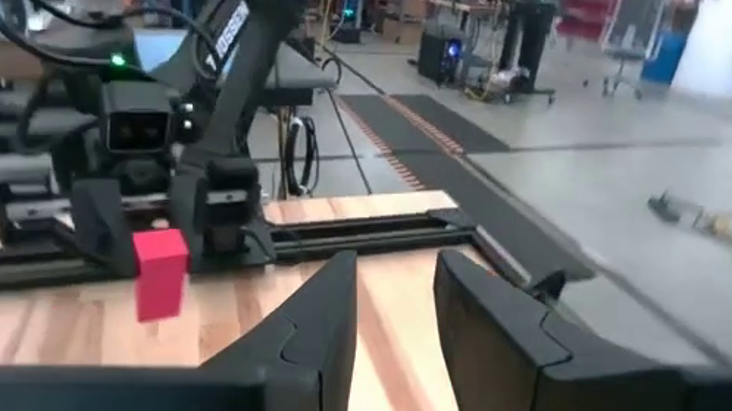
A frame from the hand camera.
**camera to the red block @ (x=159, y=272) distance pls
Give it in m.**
~0.30 m

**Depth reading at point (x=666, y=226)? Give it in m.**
~2.77 m

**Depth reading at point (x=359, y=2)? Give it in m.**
~5.47 m

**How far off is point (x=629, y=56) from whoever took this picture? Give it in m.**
~5.36 m

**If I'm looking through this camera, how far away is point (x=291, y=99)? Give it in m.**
~1.00 m

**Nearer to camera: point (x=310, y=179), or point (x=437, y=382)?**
point (x=437, y=382)

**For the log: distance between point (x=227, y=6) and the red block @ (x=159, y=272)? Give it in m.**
~0.35 m

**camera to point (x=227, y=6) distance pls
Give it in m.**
~0.52 m

